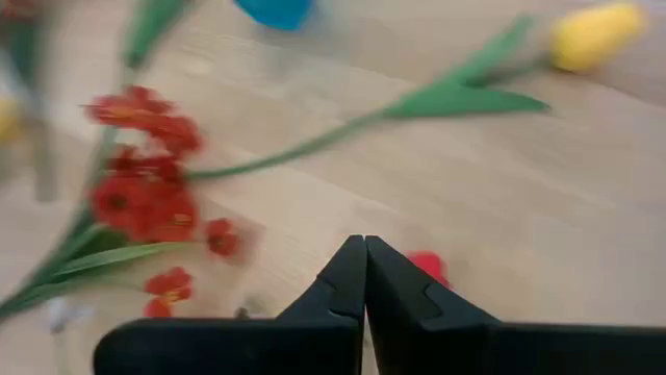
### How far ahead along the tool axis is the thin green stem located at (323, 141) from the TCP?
14.9 centimeters

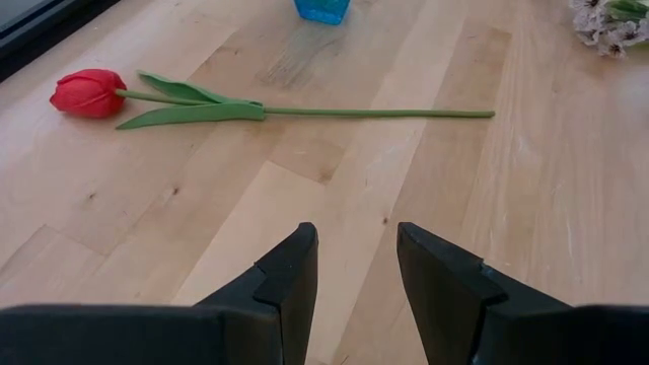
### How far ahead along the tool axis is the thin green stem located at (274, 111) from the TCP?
15.9 centimeters

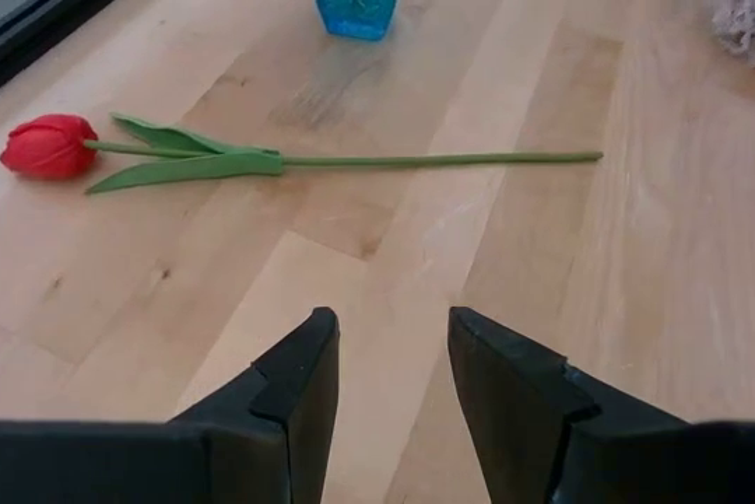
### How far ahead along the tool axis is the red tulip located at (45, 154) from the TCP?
13.5 centimeters

